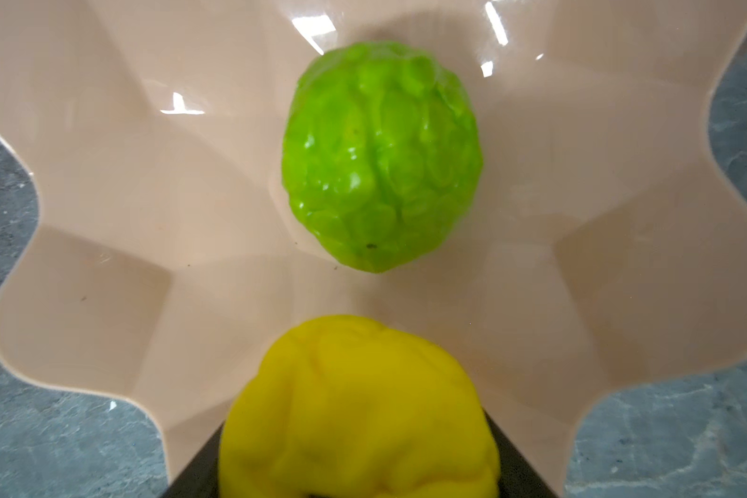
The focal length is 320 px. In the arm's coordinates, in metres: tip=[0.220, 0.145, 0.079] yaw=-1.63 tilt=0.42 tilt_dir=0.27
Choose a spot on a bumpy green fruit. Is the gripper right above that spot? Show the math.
Bumpy green fruit: pixel (381, 156)
Where the gripper would land: (358, 414)
Error right in the picture ≈ 0.006 m
Error up in the picture ≈ 0.071 m
Picture right, in the arm's axes = (cos(yaw), sin(yaw)) = (cos(-1.63), sin(-1.63)) = (-0.059, -0.998)
Picture up, in the arm's axes = (-sin(yaw), cos(yaw)) = (0.998, -0.059)
Move = error right * picture right + error up * picture up = 0.006 * (-0.059, -0.998) + 0.071 * (0.998, -0.059) = (0.071, -0.010) m
Target = tip + move = (0.220, 0.145) + (0.071, -0.010) = (0.291, 0.135) m
Distance to move = sqrt(0.071^2 + (-0.010)^2) = 0.072 m
Lined up (within 0.02 m)? 0.072 >= 0.02, so no
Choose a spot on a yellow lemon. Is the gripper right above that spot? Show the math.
Yellow lemon: pixel (359, 417)
Where the gripper would land: (358, 414)
Error right in the picture ≈ 0.004 m
Error up in the picture ≈ 0.017 m
Picture right, in the arm's axes = (cos(yaw), sin(yaw)) = (cos(-1.63), sin(-1.63)) = (-0.059, -0.998)
Picture up, in the arm's axes = (-sin(yaw), cos(yaw)) = (0.998, -0.059)
Move = error right * picture right + error up * picture up = 0.004 * (-0.059, -0.998) + 0.017 * (0.998, -0.059) = (0.017, -0.005) m
Target = tip + move = (0.220, 0.145) + (0.017, -0.005) = (0.237, 0.140) m
Distance to move = sqrt(0.017^2 + (-0.005)^2) = 0.018 m
Lined up (within 0.02 m)? 0.018 < 0.02, so yes
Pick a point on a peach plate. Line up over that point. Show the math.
Peach plate: pixel (124, 197)
Where the gripper would land: (358, 414)
Error right in the picture ≈ -0.106 m
Error up in the picture ≈ 0.062 m
Picture right, in the arm's axes = (cos(yaw), sin(yaw)) = (cos(-1.63), sin(-1.63)) = (-0.059, -0.998)
Picture up, in the arm's axes = (-sin(yaw), cos(yaw)) = (0.998, -0.059)
Move = error right * picture right + error up * picture up = -0.106 * (-0.059, -0.998) + 0.062 * (0.998, -0.059) = (0.068, 0.102) m
Target = tip + move = (0.220, 0.145) + (0.068, 0.102) = (0.288, 0.247) m
Distance to move = sqrt(0.068^2 + 0.102^2) = 0.123 m
Lined up already (within 0.02 m)? 0.123 >= 0.02, so no
